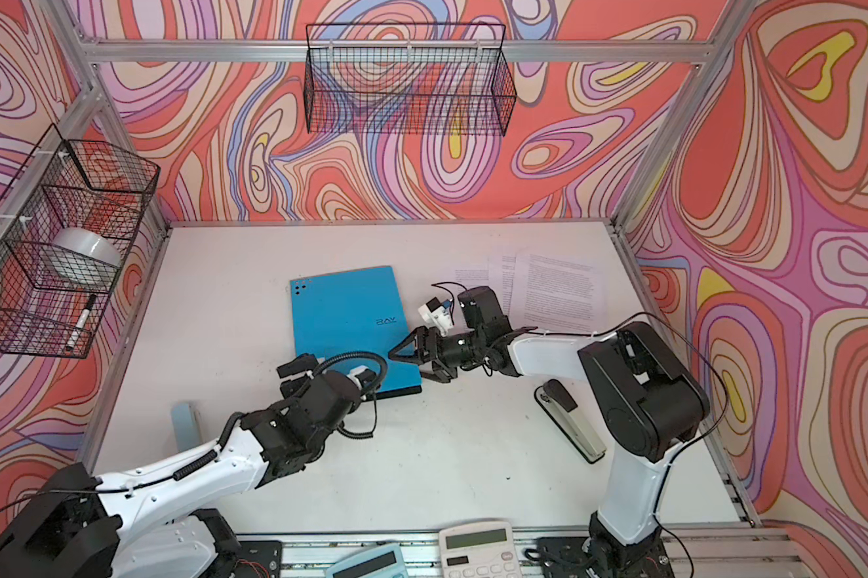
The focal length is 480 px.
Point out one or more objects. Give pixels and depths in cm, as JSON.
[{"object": "white tape roll", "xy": [96, 244], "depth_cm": 75.6}]
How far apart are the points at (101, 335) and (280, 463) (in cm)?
62.3
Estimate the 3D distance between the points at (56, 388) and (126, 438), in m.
0.150
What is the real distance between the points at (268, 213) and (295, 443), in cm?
77.3
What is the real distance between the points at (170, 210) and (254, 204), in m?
0.218
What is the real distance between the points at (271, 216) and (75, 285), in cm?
56.9
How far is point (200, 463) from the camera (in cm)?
50.4
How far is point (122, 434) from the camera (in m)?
0.891
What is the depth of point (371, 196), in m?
1.226
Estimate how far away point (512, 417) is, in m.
0.909
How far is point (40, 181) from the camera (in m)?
0.762
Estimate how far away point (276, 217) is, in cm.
127.4
